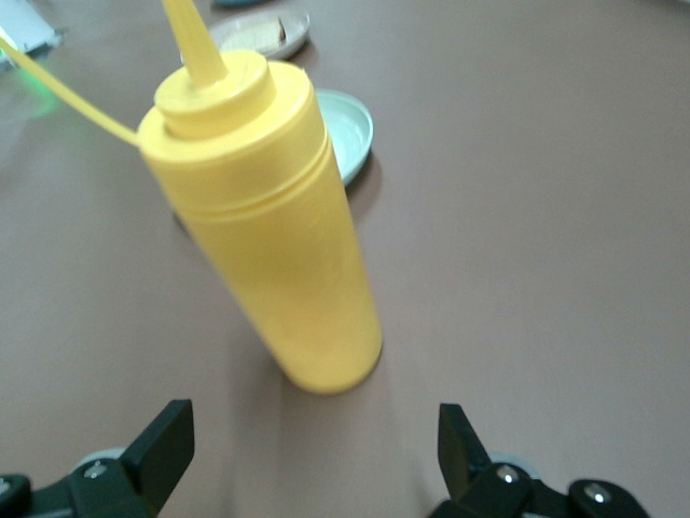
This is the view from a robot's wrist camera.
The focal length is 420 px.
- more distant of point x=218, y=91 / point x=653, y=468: point x=653, y=468
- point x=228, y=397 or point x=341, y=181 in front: point x=341, y=181
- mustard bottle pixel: x=270, y=227
